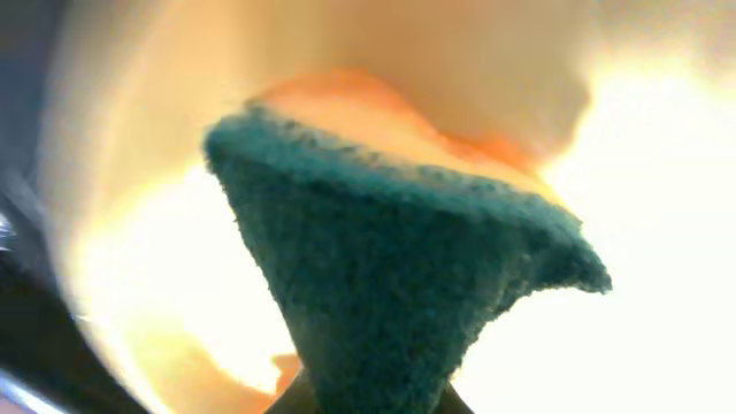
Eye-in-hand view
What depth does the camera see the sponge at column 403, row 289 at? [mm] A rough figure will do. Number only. 61
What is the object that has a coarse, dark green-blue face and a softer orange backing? A scouring sponge
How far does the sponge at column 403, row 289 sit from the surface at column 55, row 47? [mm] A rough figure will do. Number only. 71
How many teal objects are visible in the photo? One
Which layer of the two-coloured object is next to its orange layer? The rough, dark teal layer
